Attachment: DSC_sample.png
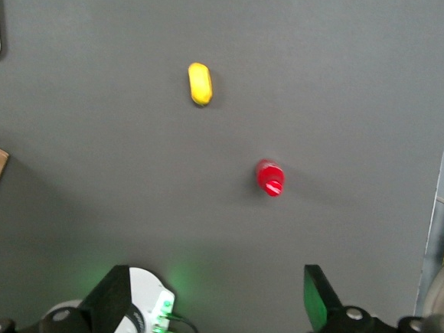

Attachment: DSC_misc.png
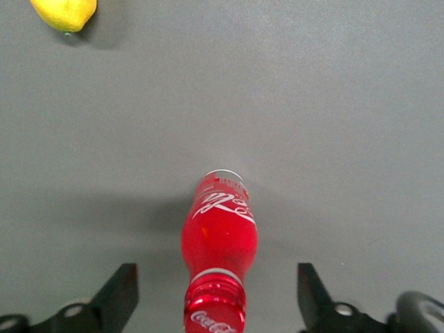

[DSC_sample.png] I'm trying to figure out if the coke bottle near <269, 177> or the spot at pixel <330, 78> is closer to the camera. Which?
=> the coke bottle near <269, 177>
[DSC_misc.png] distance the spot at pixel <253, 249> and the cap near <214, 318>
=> 5.7 cm
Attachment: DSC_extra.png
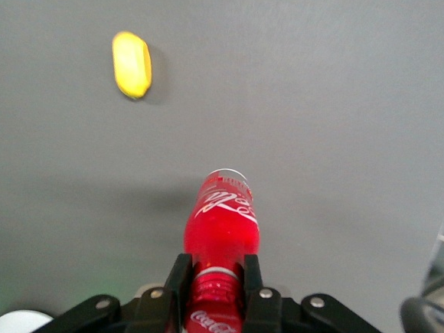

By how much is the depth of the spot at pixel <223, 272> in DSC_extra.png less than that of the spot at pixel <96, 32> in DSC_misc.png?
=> 13.9 cm
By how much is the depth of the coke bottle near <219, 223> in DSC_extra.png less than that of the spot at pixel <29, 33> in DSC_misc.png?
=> 10.6 cm
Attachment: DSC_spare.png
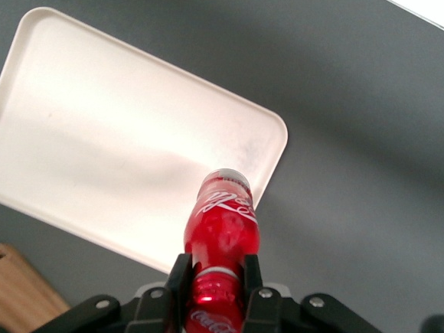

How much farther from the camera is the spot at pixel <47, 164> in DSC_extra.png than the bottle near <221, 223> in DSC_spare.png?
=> 30.5 cm
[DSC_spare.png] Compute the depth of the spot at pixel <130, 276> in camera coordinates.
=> 43.2 cm
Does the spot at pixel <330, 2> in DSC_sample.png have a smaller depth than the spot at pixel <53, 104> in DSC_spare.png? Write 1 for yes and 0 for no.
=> 0
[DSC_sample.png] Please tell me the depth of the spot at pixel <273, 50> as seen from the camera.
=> 61.7 cm
